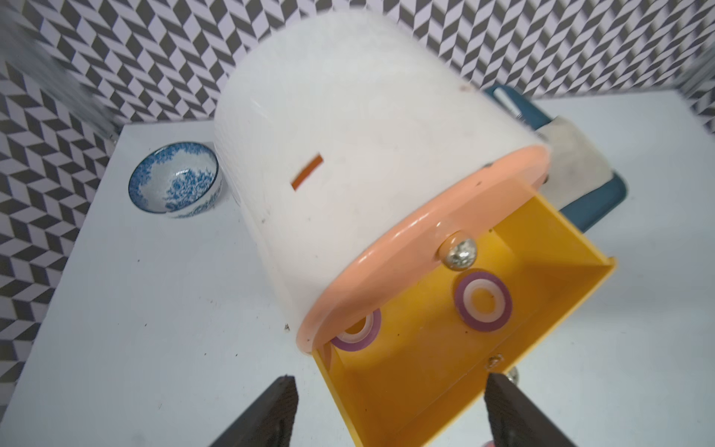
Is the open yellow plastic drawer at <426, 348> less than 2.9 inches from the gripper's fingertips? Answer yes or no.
no
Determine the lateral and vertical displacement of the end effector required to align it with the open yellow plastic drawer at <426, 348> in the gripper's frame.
1.9 inches to the right, 4.4 inches down
